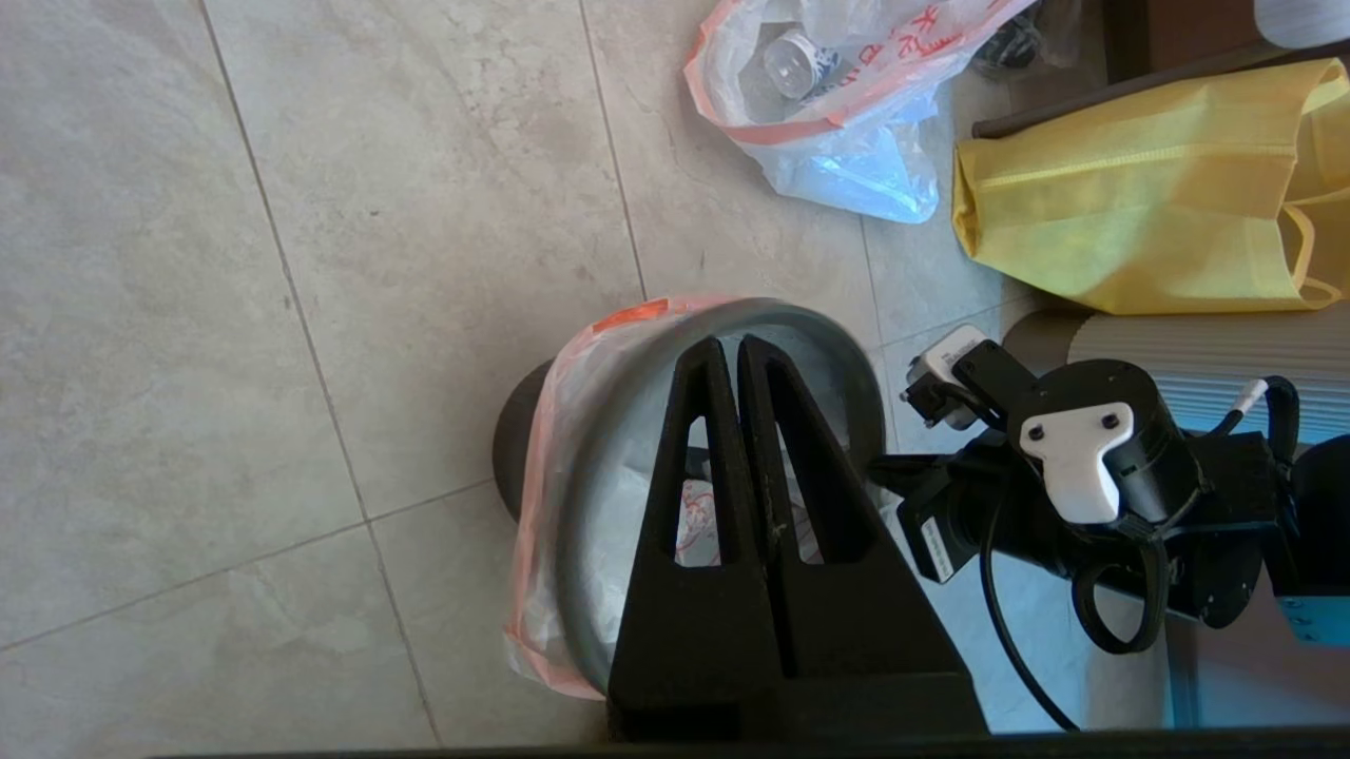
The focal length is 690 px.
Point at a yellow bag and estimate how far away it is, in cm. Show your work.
Position in the image: (1139, 190)
Edges: (1149, 88), (1155, 314)
Span in the image = √((1155 - 1149)² + (314 - 88)²) = 226 px
Actual span ≈ 24.8 cm
Depth = focal length · actual span / span in the image = 690 · 24.8 / 226 = 75.7 cm
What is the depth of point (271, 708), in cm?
56.7
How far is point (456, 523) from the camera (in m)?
0.627
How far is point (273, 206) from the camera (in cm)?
55.0
